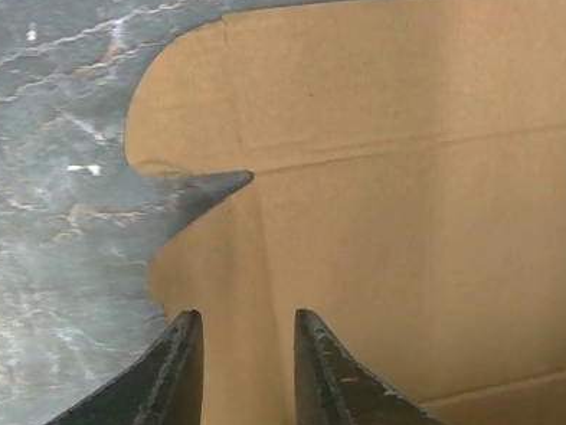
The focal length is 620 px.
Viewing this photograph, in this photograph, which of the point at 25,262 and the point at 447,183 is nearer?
the point at 25,262

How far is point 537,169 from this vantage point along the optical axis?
222mm

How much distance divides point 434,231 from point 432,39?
2.50 inches

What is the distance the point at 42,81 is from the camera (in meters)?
0.186

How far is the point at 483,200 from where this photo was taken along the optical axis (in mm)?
219

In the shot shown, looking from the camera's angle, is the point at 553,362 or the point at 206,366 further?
the point at 553,362

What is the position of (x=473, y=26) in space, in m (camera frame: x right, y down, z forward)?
(0.063, -0.062, 0.213)

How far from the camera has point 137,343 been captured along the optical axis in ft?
0.647

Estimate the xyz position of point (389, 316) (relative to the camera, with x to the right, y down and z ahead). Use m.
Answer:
(0.036, 0.036, 0.214)

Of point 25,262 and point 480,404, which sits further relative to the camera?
point 480,404

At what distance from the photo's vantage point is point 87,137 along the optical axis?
190 millimetres

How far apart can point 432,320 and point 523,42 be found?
0.100 m

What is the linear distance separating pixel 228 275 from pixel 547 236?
115mm

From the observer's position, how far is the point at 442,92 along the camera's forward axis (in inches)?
8.37

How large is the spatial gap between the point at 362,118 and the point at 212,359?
0.093 meters

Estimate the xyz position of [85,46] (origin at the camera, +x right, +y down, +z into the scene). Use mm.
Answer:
(-60, -50, 188)

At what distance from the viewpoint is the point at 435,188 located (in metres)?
0.214

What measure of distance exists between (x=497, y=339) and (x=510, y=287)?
0.75 inches

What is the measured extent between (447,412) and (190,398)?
0.138m

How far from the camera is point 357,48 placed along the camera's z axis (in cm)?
20.5

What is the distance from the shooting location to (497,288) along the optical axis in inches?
8.76
